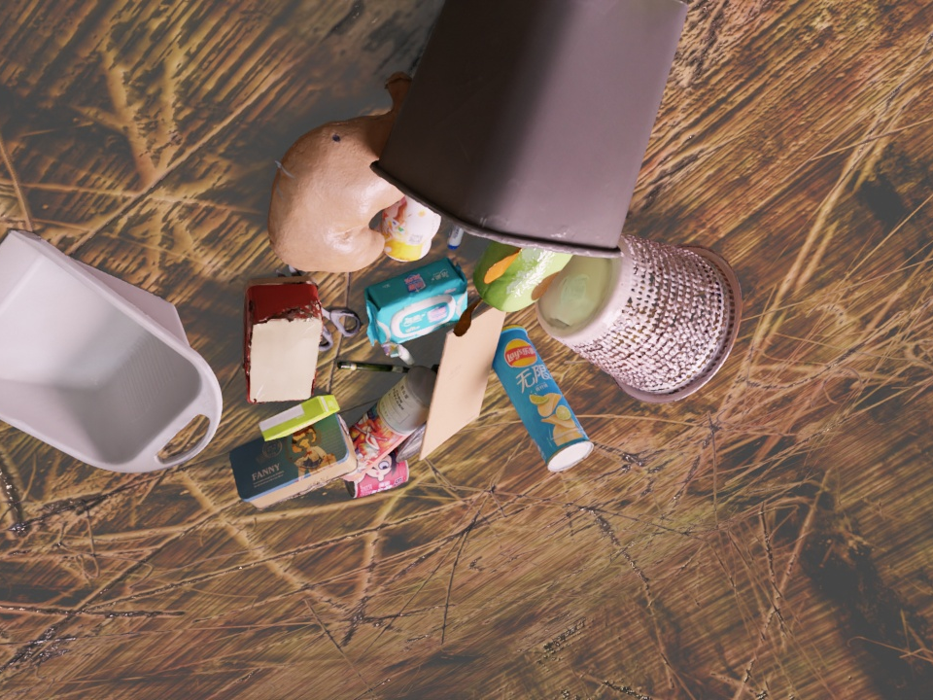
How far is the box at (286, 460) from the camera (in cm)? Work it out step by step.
Edge pixels: (234, 481), (352, 442)
True size across the line of sight ≈ 17.6 cm
Size in pixels = √((352 - 234)² + (481 - 442)²) = 124 px
Focal length ≈ 890 px
Depth = focal length × true size / size in pixels = 890 × 17.6 / 124 = 126.3 cm
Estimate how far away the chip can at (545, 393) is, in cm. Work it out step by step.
Edge pixels: (501, 331), (578, 463)
True size across the line of sight ≈ 21.4 cm
Size in pixels = √((578 - 501)² + (463 - 331)²) = 153 px
Depth = focal length × true size / size in pixels = 890 × 21.4 / 153 = 124.5 cm
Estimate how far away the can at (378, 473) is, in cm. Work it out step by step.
Edge pixels: (350, 496), (407, 464)
True size across the line of sight ≈ 10.4 cm
Size in pixels = √((407 - 350)² + (496 - 464)²) = 65 px
Depth = focal length × true size / size in pixels = 890 × 10.4 / 65 = 142.4 cm
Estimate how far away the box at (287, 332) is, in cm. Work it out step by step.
Edge pixels: (282, 277), (282, 401)
True size across the line of sight ≈ 14.6 cm
Size in pixels = 401 - 277 = 124 px
Depth = focal length × true size / size in pixels = 890 × 14.6 / 124 = 104.8 cm
